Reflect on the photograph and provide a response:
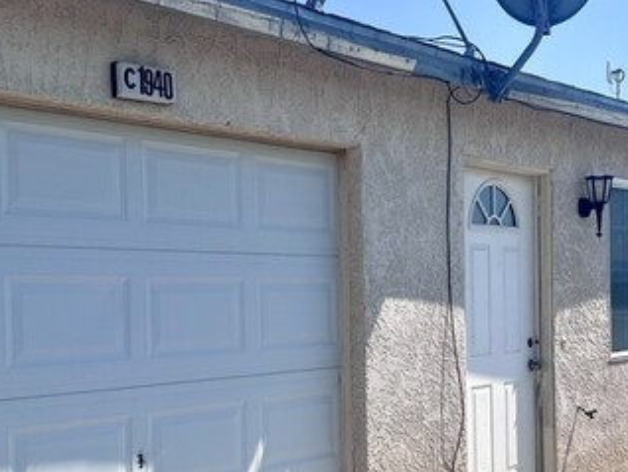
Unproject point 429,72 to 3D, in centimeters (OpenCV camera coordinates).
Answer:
(67, -94, 523)

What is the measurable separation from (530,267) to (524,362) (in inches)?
27.5

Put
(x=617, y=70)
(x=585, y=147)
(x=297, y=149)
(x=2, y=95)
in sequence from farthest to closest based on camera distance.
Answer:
(x=617, y=70)
(x=585, y=147)
(x=297, y=149)
(x=2, y=95)

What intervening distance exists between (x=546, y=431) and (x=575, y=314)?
0.92m

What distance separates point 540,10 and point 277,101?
2033 millimetres

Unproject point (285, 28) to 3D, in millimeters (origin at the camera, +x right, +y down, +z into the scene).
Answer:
(-135, -987, 4356)

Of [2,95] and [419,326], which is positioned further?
[419,326]

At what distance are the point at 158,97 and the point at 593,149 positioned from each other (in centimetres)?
408

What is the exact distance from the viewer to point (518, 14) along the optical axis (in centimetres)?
579

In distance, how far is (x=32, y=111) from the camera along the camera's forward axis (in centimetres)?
383

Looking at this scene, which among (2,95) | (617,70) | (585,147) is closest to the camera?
(2,95)

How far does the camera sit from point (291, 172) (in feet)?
16.0

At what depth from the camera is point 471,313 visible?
19.4ft

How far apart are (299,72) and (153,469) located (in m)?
2.16

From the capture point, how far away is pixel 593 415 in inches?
269

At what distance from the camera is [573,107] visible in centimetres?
632

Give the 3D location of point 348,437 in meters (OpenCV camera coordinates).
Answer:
(0.20, 1.15, 5.01)

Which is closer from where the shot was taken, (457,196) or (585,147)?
(457,196)

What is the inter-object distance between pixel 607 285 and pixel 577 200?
81 cm

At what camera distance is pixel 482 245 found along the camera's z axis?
6065 mm

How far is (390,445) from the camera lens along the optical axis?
16.7 feet

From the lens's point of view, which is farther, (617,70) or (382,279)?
(617,70)

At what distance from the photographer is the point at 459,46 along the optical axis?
17.9ft
